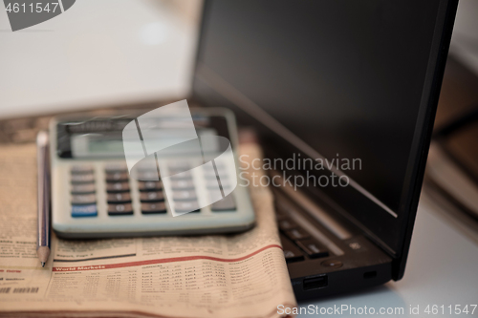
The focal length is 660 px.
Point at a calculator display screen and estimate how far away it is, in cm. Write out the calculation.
Position in the image: (112, 137)
Edges: (58, 142), (227, 125)
Size in pixels = √((227 - 58)² + (142 - 125)²) = 170 px
Physical size ≈ 10.2 cm
Depth = focal length · physical size / size in pixels = 660 · 10.2 / 170 = 39.6 cm
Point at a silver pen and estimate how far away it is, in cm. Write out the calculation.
Position in the image: (43, 197)
Edges: (42, 131), (43, 266)
Size in pixels = √((43 - 42)² + (266 - 131)²) = 135 px
Physical size ≈ 7.5 cm
Depth = focal length · physical size / size in pixels = 660 · 7.5 / 135 = 36.7 cm
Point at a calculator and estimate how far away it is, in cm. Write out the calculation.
Position in the image: (136, 194)
Edges: (52, 173), (249, 196)
Size in pixels = √((249 - 52)² + (196 - 173)²) = 198 px
Physical size ≈ 11.1 cm
Depth = focal length · physical size / size in pixels = 660 · 11.1 / 198 = 37.0 cm
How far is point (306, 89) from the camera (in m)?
0.39
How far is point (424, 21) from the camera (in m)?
0.30
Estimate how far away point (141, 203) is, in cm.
36.4
